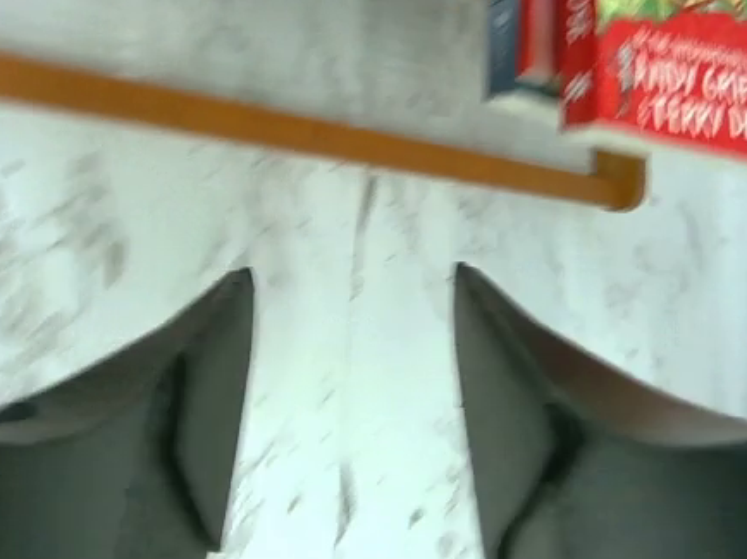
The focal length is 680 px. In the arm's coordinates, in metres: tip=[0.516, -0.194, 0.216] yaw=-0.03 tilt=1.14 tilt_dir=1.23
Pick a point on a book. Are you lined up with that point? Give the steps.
Book: pixel (524, 71)
Spot straight below the gripper: (116, 301)
Offset right in the picture ≈ 0.079 m
Offset up in the picture ≈ 0.071 m
Picture right, in the arm's axes = (cos(yaw), sin(yaw)) = (cos(-0.03), sin(-0.03)) = (1.000, -0.030)
Picture up, in the arm's axes = (-sin(yaw), cos(yaw)) = (0.030, 1.000)
Move = offset right × picture right + offset up × picture up = 0.079 × (1.000, -0.030) + 0.071 × (0.030, 1.000) = (0.081, 0.069) m
New position = tip + move = (0.516, -0.194) + (0.081, 0.069) = (0.597, -0.125) m
Length of the move = √(0.081² + 0.069²) = 0.106 m
Lined up (within 0.02 m)? 0.106 ≥ 0.02, so no
